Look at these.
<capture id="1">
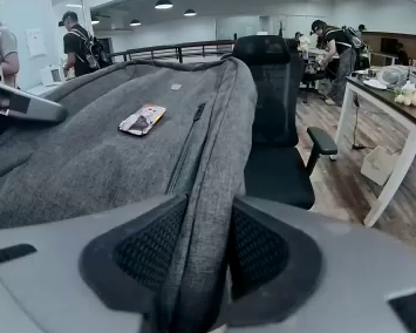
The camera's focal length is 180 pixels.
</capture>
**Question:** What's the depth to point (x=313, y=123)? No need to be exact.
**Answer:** 2.1 meters

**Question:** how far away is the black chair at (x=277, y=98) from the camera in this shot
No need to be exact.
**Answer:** 1.0 meters

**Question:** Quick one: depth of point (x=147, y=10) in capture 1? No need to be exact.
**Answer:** 3.7 meters

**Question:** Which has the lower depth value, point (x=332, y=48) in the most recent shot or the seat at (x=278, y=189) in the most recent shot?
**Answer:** the seat at (x=278, y=189) in the most recent shot

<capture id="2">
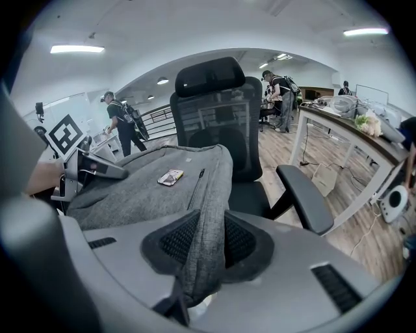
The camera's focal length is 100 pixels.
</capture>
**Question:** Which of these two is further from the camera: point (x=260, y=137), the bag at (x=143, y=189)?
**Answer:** point (x=260, y=137)

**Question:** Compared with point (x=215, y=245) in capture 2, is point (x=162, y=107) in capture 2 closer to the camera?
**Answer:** no

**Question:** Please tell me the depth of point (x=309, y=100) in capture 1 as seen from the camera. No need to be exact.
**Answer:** 2.8 meters

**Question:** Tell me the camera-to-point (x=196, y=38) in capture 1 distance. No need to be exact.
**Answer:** 4.3 meters

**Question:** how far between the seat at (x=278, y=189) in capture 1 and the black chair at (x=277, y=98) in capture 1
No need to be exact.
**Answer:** 0.5 meters

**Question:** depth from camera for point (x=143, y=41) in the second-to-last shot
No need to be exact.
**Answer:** 4.4 meters

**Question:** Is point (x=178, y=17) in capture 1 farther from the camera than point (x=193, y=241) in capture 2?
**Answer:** yes

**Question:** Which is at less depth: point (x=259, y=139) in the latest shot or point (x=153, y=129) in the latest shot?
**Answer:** point (x=259, y=139) in the latest shot

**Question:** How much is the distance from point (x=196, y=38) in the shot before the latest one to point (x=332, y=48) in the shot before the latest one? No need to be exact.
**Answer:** 3.8 meters

